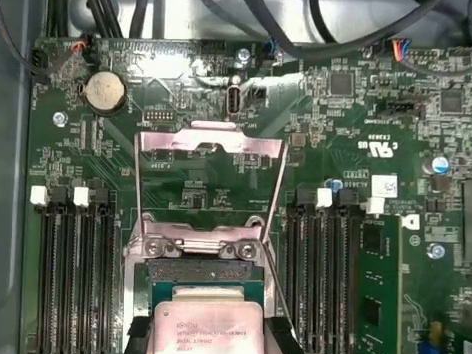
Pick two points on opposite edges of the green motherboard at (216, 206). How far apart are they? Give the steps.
Physical size ≈ 22.4 cm
Endpoints: (26, 206), (464, 206)
Size in pixels = 464 - 26 = 438 px
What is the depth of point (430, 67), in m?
0.207
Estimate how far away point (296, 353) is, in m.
0.119
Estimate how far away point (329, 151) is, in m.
0.204
